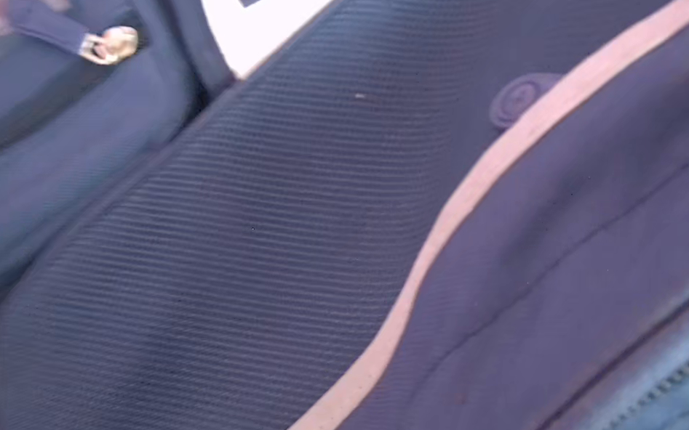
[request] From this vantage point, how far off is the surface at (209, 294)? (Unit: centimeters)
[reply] 16.1
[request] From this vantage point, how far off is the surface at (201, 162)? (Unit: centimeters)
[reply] 16.7
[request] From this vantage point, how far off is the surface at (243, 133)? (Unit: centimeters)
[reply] 16.8
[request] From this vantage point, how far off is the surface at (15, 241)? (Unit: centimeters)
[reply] 17.3
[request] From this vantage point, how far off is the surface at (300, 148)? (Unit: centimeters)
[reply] 16.6
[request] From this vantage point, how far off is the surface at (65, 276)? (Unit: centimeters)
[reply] 16.5
